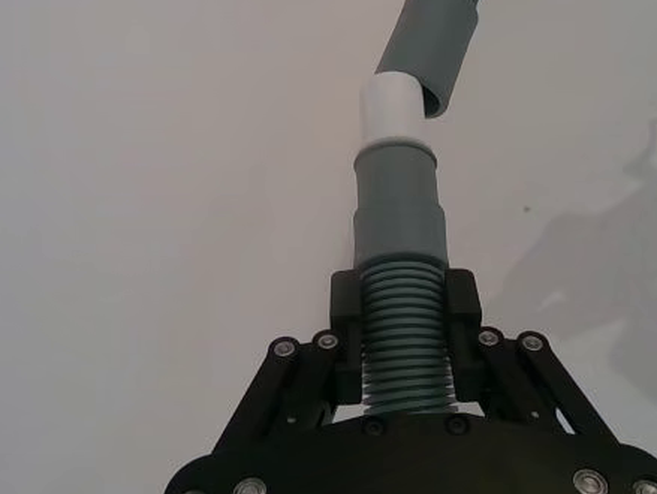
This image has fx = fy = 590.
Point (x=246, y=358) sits 40.1 cm from the camera.
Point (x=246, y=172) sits 42.6 cm from the camera.
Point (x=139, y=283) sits 37.9 cm from the camera.
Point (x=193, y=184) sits 40.5 cm from the camera.
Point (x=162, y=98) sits 41.6 cm from the camera.
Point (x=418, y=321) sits 14.1 cm from the camera.
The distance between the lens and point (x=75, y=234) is 38.0 cm.
